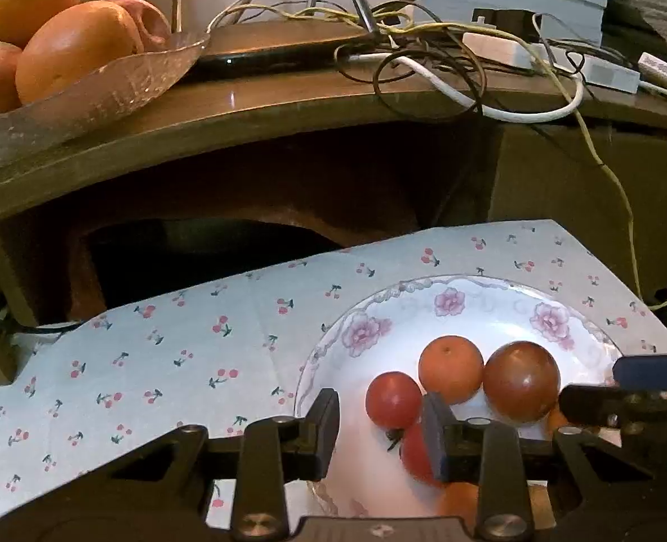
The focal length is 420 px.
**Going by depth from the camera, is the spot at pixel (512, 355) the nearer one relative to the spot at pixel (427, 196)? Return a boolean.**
true

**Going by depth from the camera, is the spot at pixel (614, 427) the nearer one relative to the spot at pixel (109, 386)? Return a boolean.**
true

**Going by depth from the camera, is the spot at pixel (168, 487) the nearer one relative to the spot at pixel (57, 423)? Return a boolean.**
true

